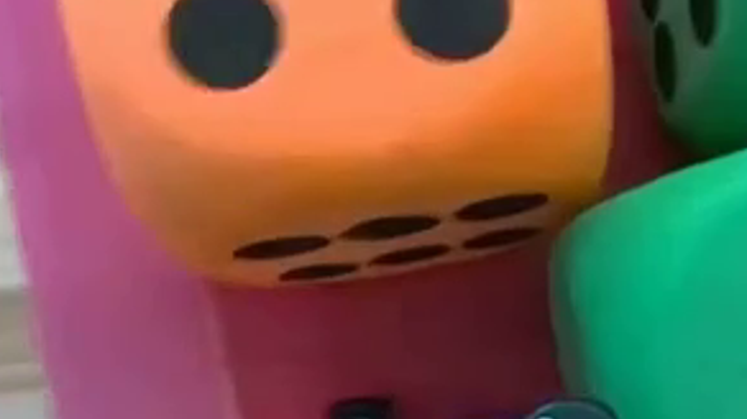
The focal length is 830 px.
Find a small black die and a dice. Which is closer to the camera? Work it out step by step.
Small black die: at (359, 415), depth ≈ 18.8 cm
Dice: at (336, 14), depth ≈ 11.5 cm
Comparison: 11.5 < 18.8
Closer to the camera: dice
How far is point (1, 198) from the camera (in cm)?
19.6
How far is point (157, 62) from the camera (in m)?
0.115
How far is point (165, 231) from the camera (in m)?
0.132
